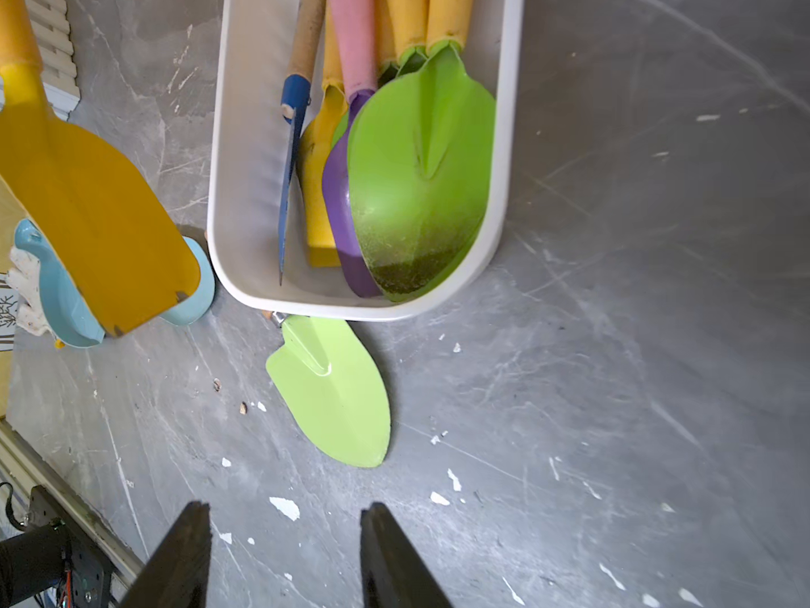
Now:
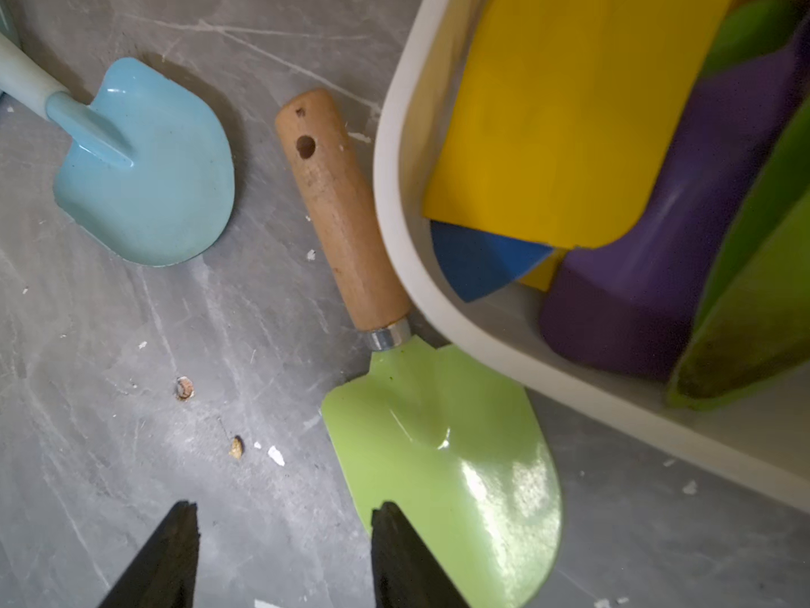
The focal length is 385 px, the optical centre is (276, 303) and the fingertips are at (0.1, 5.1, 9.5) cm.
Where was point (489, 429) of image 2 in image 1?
[344, 352]
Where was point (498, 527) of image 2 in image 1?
[361, 407]
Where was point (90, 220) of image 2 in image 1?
[165, 314]
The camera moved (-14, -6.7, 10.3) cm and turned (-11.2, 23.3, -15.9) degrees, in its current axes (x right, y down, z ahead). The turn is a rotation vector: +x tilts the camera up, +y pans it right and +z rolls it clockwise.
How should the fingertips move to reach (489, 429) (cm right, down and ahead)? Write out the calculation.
Match in image 1: (344, 352)
Lens distortion: small
With the camera's turn undone = (344, 352) rotated by (11.2, -23.3, 15.9) degrees = (181, 271)
Disparity in x = 181 - 489 = -308 px
Pixels from centre = 181 - 276 = -95 px
Depth = (focal length · move right - pixels from centre · move ahead) / disparity = (385 · (-14) - (-95) · 10.3) / (-308) = (-5390 - (-978.5)) / (-308) = -4411.5 / (-308) = 14.3 cm
Right of the camera ≈ 7.9 cm
Down from the camera ≈ 4.3 cm
From the fingertips = (right, down, depth) - fingertips = (7.9, 4.3, 14.3) - (0.1, 5.1, 9.5) = (7.8, -0.8, 4.8) cm
If I closed now, would that point be between the fingertips? no
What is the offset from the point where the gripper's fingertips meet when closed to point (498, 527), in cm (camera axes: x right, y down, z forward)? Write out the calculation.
Match in image 1: (361, 407)
Lens distortion: small
With the camera's turn undone = (361, 407) rotated by (11.2, -23.3, 15.9) degrees = (183, 327)
Disparity in x = 183 - 498 = -315 px
Pixels from centre = 183 - 276 = -93 px
Depth = (focal length · move right - pixels from centre · move ahead) / disparity = (385 · (-14) - (-93) · 10.3) / (-315) = (-5390 - (-957.9)) / (-315) = -4432.1 / (-315) = 14.1 cm
Right of the camera ≈ 8.1 cm
Down from the camera ≈ 7.6 cm
From the fingertips = (right, down, depth) - fingertips = (8.1, 7.6, 14.1) - (0.1, 5.1, 9.5) = (8.0, 2.5, 4.6) cm
If I closed now, would that point be between the fingertips? no
